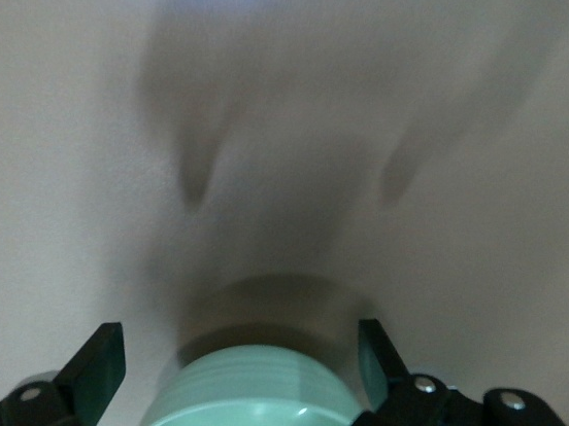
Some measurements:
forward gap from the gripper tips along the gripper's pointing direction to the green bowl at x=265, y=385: 0.4 in.
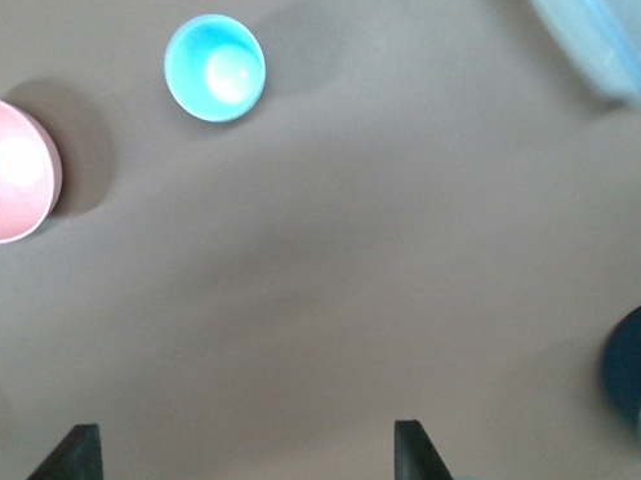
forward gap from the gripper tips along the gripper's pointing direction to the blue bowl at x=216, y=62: 11.9 in.
